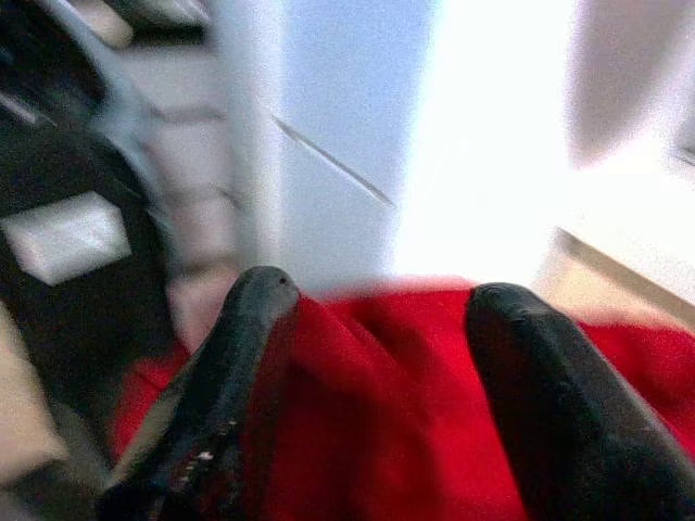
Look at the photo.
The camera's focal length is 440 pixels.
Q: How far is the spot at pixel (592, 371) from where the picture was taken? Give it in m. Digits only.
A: 0.065
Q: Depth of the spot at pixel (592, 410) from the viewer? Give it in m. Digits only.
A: 0.061
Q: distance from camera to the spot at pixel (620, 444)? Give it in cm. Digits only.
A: 5.6
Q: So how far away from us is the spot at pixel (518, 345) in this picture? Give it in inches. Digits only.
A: 2.9
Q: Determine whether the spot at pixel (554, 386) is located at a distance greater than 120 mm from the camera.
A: No
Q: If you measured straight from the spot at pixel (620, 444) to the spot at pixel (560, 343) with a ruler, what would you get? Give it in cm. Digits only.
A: 1.7
